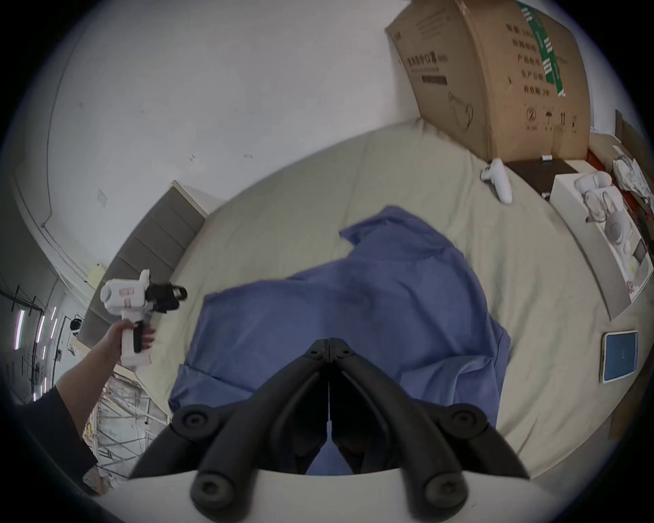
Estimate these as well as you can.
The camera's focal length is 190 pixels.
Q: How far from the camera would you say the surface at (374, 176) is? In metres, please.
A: Roughly 0.493m.
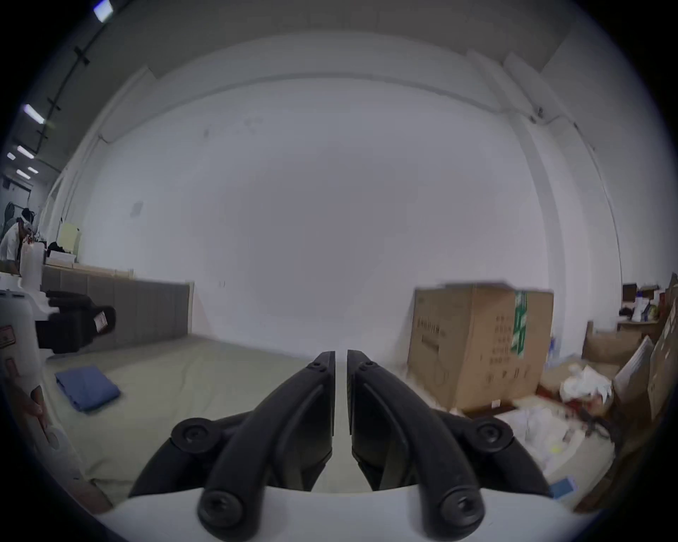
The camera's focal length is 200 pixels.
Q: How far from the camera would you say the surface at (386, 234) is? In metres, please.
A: Roughly 1.255m.
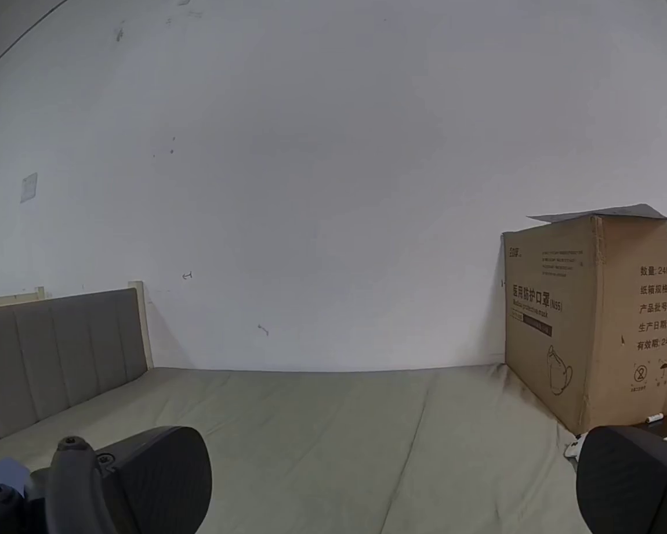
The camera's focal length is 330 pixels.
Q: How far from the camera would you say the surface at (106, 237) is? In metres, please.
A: Roughly 1.394m.
